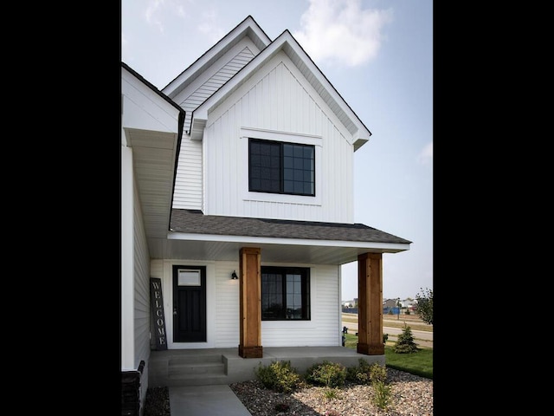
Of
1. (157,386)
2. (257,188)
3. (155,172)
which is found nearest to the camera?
(155,172)

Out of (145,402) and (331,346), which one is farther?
(331,346)

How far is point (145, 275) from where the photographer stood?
8.28 m

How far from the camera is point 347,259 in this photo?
1105 centimetres

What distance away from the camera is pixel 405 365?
10.7m

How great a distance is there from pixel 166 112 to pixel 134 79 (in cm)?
42

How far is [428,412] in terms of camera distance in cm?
679

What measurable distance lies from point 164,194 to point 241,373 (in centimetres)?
450

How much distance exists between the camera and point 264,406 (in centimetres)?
714

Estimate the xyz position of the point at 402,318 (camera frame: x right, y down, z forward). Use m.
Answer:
(5.38, 4.72, 19.59)

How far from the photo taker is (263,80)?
11008 millimetres

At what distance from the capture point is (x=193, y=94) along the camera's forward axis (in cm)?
1140

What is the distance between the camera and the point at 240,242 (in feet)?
28.7

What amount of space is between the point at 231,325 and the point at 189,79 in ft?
19.7

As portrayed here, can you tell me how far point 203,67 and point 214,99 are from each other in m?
1.73

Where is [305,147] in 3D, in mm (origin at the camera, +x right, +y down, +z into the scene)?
(704, -1461, 11133)

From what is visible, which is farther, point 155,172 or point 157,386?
point 157,386

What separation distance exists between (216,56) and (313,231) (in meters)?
5.21

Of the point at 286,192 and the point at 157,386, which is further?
the point at 286,192

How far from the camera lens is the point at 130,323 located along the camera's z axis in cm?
450

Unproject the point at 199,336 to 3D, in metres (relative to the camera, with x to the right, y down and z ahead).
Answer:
(-1.79, 2.97, 10.61)

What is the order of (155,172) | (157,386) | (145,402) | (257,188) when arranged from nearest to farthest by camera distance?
(155,172), (145,402), (157,386), (257,188)

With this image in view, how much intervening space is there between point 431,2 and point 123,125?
11.0ft
